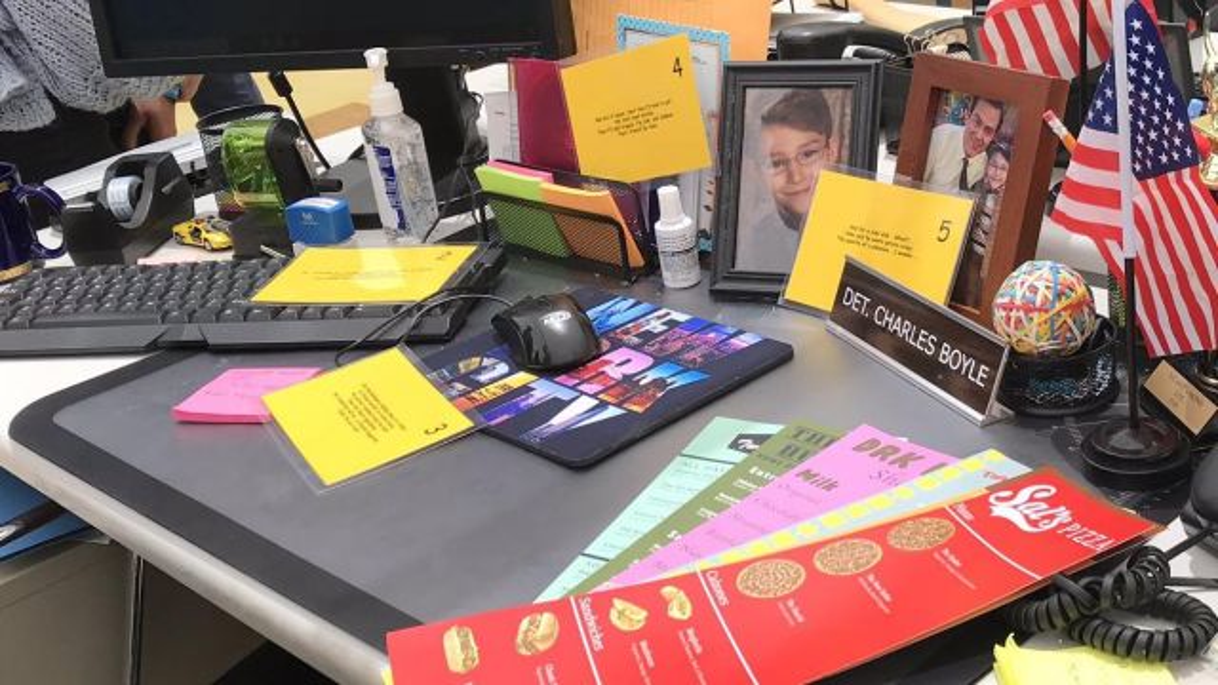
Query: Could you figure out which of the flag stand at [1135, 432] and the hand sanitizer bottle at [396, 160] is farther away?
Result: The hand sanitizer bottle
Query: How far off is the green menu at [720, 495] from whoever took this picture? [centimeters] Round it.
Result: 122 centimeters
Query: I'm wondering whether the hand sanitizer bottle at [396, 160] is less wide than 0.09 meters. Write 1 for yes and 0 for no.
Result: 1
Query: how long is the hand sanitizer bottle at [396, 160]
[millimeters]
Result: 200 millimeters
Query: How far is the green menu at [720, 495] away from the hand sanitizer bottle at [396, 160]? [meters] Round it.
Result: 0.64 meters
